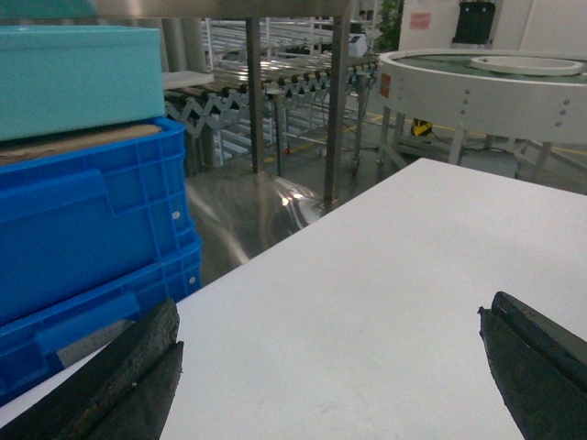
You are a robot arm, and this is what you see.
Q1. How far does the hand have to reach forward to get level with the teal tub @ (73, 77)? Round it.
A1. 0.35 m in the pointing direction.

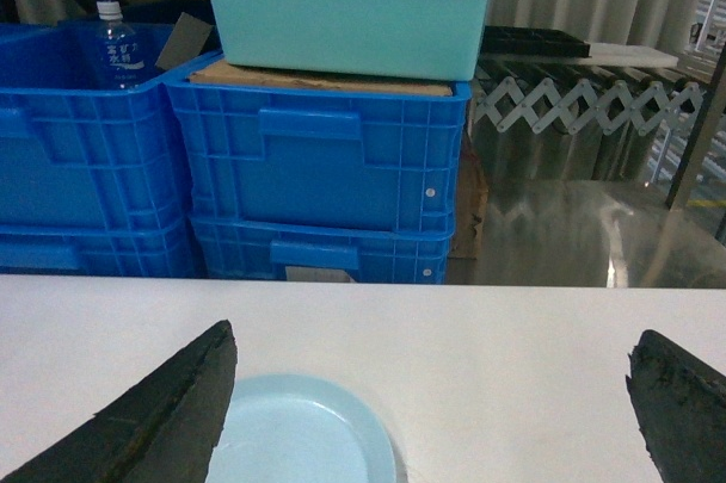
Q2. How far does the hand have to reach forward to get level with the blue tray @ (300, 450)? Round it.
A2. 0.15 m in the pointing direction.

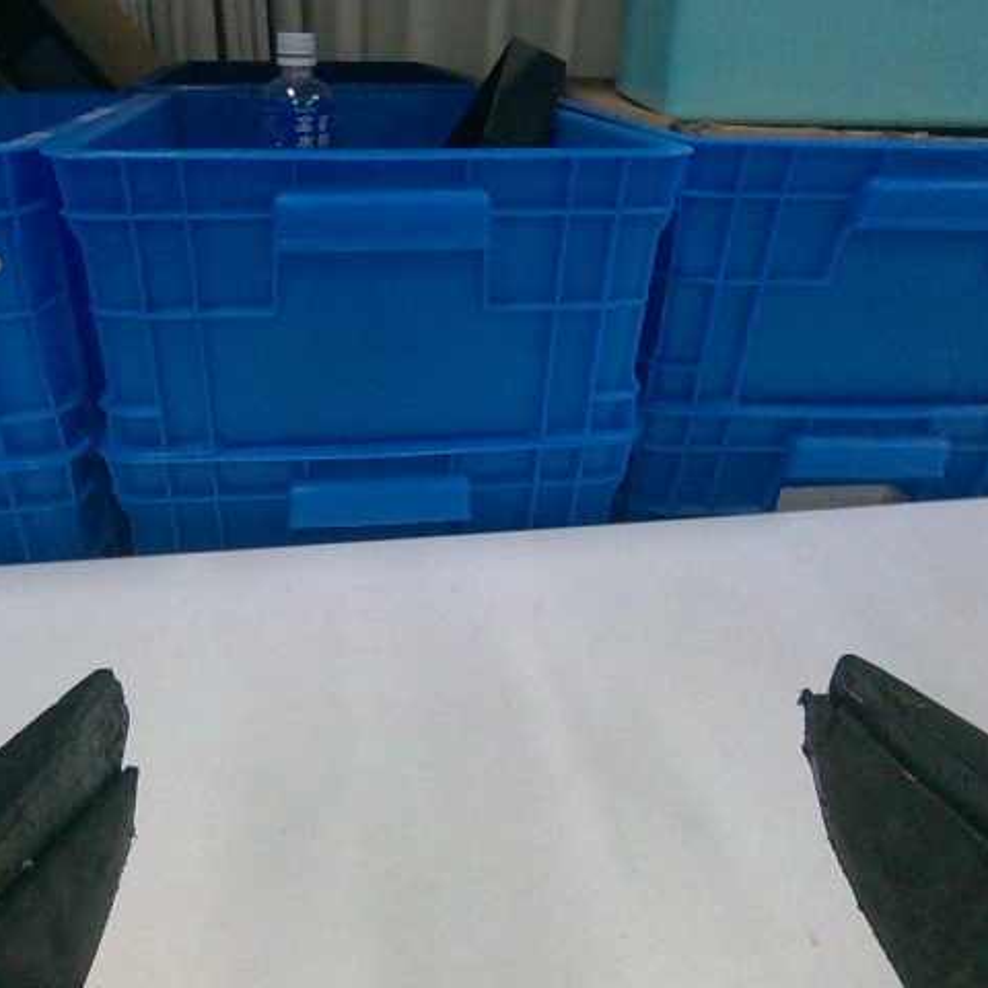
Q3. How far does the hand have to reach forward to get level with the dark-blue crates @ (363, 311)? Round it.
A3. 0.35 m in the pointing direction.

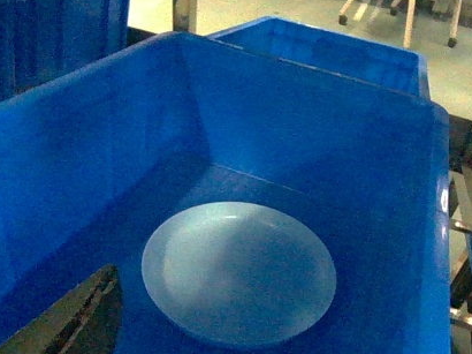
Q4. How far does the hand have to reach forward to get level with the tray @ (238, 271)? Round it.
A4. 0.28 m in the pointing direction.

